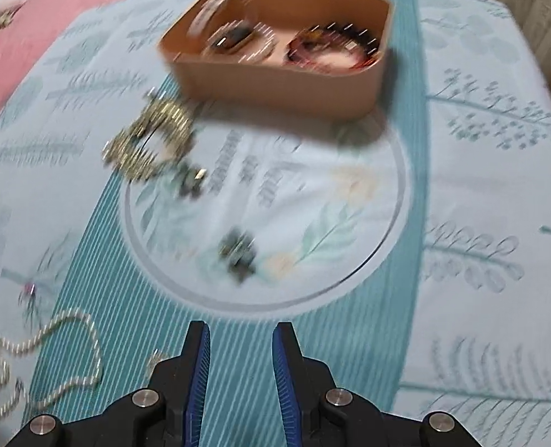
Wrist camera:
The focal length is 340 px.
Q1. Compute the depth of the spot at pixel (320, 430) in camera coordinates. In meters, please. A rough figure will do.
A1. The camera is 0.07 m from the spot at pixel (320, 430).

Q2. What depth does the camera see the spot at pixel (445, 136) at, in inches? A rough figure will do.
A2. The spot at pixel (445, 136) sits about 9 in away.

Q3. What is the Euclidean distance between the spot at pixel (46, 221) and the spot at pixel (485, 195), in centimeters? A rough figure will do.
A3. It comes to 34 cm.

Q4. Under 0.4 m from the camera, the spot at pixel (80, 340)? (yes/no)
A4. yes

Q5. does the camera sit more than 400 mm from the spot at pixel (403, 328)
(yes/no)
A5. no

